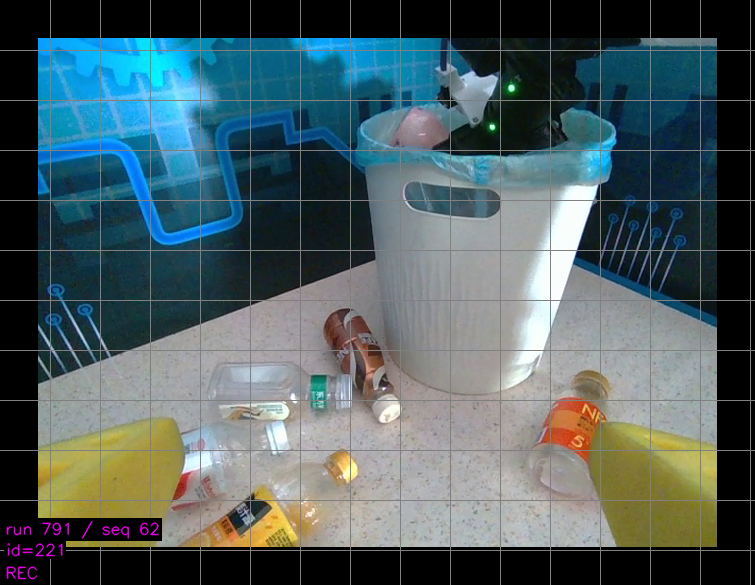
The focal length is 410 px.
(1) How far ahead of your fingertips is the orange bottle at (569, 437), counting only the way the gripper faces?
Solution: 0.22m.
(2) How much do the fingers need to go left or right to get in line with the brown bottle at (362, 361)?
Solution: Left 0.03m.
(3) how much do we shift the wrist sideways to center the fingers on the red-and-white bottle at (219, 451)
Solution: Left 0.16m.
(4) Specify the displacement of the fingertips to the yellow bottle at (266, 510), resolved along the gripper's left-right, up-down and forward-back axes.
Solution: Left 0.10m; down 0.24m; forward 0.15m.
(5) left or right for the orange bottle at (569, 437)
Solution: Right.
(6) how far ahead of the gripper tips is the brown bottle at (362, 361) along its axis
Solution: 0.35m.
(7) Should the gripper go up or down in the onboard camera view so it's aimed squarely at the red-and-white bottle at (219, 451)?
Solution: Down.
